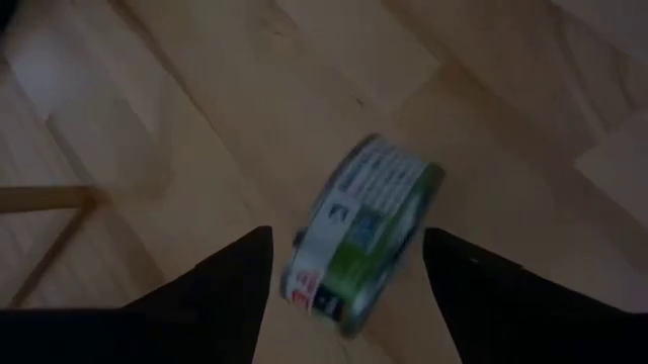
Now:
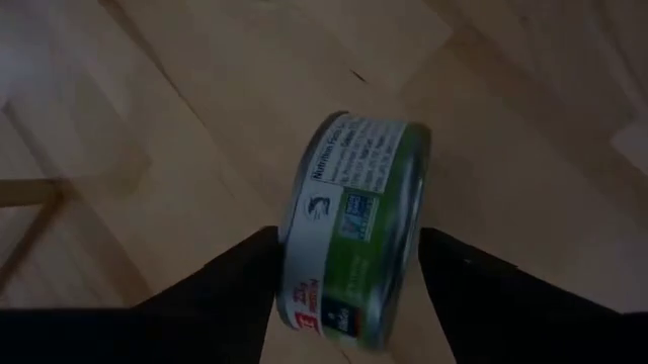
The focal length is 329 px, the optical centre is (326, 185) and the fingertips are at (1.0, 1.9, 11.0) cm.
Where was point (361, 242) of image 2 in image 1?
[364, 250]
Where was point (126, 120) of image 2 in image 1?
[153, 137]
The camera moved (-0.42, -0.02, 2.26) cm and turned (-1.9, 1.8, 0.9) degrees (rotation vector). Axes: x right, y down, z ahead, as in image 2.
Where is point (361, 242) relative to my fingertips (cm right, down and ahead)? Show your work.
Match in image 1: (364, 250)
Lens distortion: small
Corrected for the turn = (364, 250) rotated by (1.9, -1.8, -0.9) degrees = (354, 238)
Disparity in x = 354 - 361 = -7 px, too small to triangulate
Estimated depth: about 8.4 cm
Right of the camera = (x - centre x) * depth / focal length = (361 - 326) * 8.4 / 329 = 0.9 cm
Down from the camera = (y - centre y) * depth / focal length = (242 - 185) * 8.4 / 329 = 1.5 cm
From the fingertips = (right, down, depth) - fingertips = (0.9, 1.5, 8.4) - (1.0, 1.9, 11.0) = (-0.1, -0.4, -2.6) cm
Between the fingers? maybe
